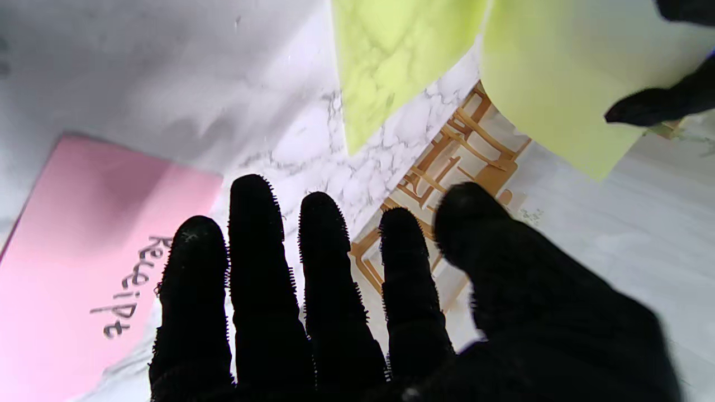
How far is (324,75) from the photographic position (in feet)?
0.622

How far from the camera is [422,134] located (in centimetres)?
42.3

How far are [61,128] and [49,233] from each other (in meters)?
0.045

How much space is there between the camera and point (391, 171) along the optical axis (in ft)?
1.368

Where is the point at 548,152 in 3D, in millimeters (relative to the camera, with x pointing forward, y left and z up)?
(662, -434, 114)

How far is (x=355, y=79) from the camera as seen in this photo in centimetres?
21.9

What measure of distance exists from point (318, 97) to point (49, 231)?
0.148 metres

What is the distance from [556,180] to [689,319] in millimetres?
301

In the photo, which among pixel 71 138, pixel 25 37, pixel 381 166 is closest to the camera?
pixel 25 37

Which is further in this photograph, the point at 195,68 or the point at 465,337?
the point at 465,337

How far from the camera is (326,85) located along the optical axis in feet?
0.645

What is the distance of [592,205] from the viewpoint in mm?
587

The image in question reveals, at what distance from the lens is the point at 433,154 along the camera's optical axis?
685 mm

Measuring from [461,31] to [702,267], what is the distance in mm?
579

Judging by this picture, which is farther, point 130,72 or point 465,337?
point 465,337

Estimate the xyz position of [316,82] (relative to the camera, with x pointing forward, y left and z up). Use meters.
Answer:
(0.188, 0.021, 0.075)

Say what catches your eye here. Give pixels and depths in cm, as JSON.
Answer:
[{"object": "receipt", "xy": [61, 245], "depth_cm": 12.2}]

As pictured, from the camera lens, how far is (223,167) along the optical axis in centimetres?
16.8
